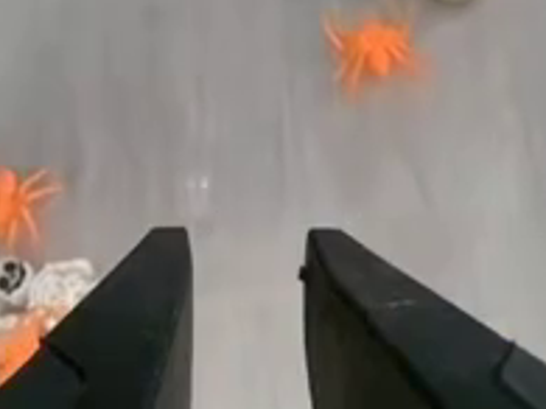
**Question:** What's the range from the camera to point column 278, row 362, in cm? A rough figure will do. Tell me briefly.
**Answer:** The z-distance from the camera to point column 278, row 362 is 23 centimeters.

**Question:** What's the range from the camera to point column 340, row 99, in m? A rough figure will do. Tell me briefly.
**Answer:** Measured from the camera, point column 340, row 99 is 0.25 meters away.

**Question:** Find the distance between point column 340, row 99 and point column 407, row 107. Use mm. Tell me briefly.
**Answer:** The Euclidean distance from point column 340, row 99 to point column 407, row 107 measures 18 millimeters.

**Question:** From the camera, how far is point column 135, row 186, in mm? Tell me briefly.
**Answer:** The camera sees point column 135, row 186 at a depth of 248 millimeters.

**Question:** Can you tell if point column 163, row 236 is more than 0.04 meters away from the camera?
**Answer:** yep

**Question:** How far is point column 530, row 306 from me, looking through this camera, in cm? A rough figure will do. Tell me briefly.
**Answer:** Point column 530, row 306 lies at roughly 23 centimeters from the camera.

